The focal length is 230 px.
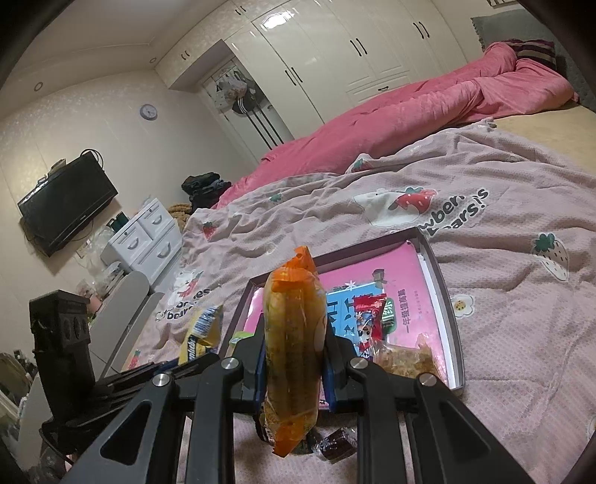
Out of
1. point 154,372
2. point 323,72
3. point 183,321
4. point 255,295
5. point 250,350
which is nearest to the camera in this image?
point 250,350

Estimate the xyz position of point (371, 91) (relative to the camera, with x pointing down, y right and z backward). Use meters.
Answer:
(-1.803, 0.809, -1.840)

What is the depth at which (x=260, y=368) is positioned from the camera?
0.078m

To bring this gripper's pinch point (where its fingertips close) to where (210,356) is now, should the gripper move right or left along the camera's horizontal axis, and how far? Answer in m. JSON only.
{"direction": "left", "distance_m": 0.072}

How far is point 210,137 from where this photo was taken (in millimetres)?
2627

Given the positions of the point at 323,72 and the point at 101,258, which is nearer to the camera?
the point at 101,258

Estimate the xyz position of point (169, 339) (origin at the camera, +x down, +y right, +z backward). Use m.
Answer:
(0.182, -0.290, -0.447)

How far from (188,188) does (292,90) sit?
1538mm

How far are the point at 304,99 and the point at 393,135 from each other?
2.047m

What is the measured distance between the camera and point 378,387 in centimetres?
6.3

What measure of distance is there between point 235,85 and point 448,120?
9.931 ft

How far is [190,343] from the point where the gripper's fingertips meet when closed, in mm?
110

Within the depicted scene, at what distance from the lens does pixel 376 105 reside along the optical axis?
102.6cm

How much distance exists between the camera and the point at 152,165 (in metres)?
1.780

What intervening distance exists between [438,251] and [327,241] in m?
0.210

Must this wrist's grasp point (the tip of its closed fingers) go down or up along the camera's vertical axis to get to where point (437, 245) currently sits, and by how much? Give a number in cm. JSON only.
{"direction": "up", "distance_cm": 5.7}

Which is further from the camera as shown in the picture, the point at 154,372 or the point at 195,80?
the point at 195,80

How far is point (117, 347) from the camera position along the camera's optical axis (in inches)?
35.36

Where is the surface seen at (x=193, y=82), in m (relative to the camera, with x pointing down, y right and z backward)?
(-2.596, -1.478, -2.330)

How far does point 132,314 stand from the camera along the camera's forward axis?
1.048 meters

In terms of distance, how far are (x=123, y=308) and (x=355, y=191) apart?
1.311 meters

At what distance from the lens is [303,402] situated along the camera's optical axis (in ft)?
0.288

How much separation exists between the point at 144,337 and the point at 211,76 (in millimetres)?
3478

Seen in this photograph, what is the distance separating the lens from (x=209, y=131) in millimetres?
2638

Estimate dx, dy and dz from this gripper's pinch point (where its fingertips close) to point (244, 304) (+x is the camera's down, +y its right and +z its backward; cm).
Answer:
(3.9, -8.9, -25.4)

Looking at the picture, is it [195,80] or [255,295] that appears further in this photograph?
[195,80]

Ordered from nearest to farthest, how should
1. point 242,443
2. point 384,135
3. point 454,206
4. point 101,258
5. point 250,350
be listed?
point 250,350
point 242,443
point 454,206
point 384,135
point 101,258
